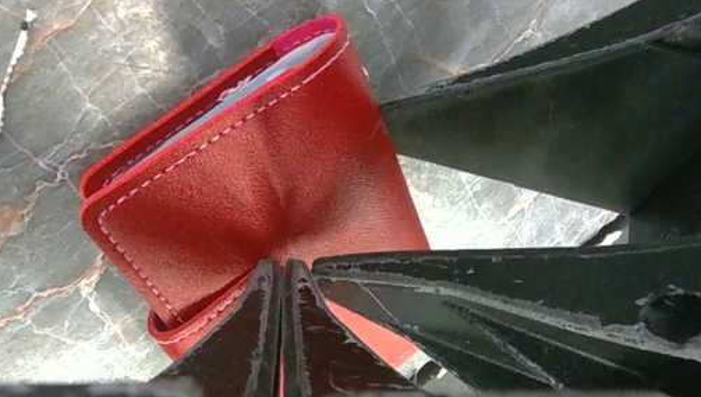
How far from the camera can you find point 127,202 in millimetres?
124

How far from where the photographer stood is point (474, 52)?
19.2cm

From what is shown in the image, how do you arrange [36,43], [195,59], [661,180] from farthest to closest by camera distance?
[661,180], [195,59], [36,43]

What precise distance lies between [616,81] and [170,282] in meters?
0.109

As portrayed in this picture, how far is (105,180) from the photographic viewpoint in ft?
0.436

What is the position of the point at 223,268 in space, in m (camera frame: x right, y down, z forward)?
(-0.031, 0.017, 0.142)

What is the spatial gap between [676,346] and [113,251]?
0.106 metres

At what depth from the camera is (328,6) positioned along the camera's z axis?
6.12 inches

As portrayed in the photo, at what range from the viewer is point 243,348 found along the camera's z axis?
90 mm

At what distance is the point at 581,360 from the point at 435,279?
0.035 meters

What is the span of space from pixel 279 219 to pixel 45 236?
0.055 m

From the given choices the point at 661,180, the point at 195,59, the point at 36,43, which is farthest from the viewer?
the point at 661,180

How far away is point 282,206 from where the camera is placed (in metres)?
0.144

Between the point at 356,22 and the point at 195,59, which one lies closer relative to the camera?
the point at 195,59

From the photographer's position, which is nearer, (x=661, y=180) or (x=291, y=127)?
(x=291, y=127)

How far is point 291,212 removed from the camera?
0.479 ft

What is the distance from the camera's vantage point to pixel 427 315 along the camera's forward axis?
0.138 metres

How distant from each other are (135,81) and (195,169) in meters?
0.026

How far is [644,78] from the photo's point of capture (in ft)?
0.444

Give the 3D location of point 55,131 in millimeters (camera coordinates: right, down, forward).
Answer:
(-65, -15, 127)

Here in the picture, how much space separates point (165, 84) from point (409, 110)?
6.3 centimetres

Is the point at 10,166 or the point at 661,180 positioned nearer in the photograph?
the point at 10,166

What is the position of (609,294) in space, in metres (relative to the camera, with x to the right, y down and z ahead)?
(0.042, 0.016, 0.102)
